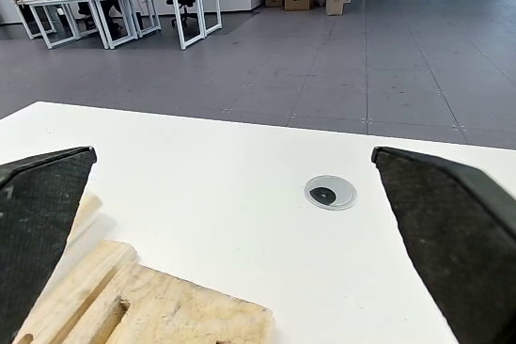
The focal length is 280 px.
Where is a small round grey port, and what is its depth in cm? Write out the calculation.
Pixel: (326, 191)
Edges: (304, 193), (355, 193)
Size in pixels = 355 - 304 = 51 px
Actual size ≈ 5.6 cm
Depth = focal length · actual size / size in pixels = 280 · 5.6 / 51 = 30.7 cm
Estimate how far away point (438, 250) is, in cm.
6.6
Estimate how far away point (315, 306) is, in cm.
23.0
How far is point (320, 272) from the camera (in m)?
0.254
